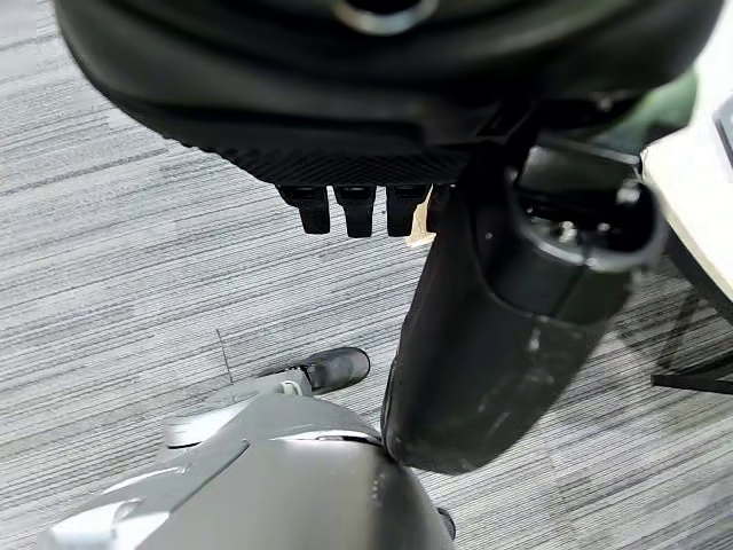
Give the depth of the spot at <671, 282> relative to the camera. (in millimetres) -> 662
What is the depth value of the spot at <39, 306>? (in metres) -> 0.583
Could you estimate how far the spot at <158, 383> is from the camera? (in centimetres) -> 57.6
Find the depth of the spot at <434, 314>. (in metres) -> 0.065
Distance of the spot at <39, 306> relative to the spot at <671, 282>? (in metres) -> 1.135
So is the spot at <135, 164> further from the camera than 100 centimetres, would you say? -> No.
